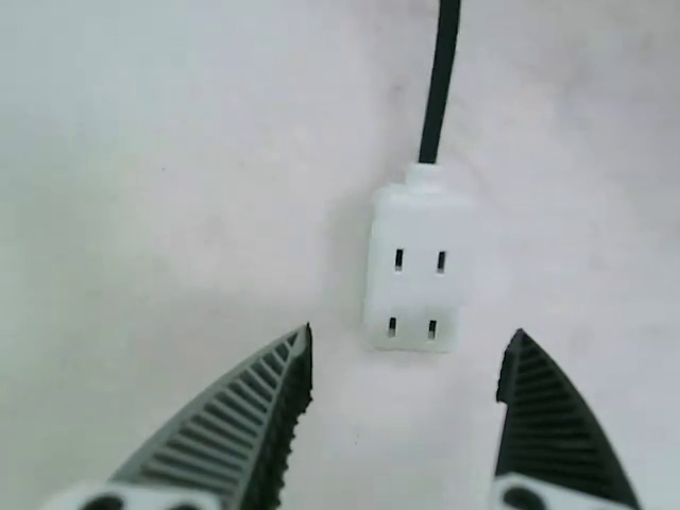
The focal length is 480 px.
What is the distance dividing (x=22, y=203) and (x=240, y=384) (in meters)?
0.12

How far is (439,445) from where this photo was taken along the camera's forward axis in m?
0.18

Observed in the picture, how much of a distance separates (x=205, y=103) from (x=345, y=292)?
7.7 centimetres

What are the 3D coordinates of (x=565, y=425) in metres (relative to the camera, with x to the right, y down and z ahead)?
(0.043, 0.033, 0.093)

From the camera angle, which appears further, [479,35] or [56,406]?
[56,406]

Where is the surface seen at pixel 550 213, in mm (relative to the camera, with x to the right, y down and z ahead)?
(66, -13, 152)

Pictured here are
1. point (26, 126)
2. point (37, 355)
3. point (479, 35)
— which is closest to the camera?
point (479, 35)

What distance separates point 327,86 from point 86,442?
17.1 cm

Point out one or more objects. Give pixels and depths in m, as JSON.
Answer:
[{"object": "white two-slot outlet socket", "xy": [417, 266], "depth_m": 0.150}]

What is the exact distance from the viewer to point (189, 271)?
0.560 ft

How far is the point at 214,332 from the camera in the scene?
0.18 meters

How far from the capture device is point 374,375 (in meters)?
0.17

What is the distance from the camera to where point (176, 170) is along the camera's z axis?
161 millimetres

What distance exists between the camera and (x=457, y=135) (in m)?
0.15

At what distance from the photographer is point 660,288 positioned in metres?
0.15

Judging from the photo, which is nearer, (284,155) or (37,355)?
(284,155)

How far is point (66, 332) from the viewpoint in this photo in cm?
18.4

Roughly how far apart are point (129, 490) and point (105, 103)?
0.13m
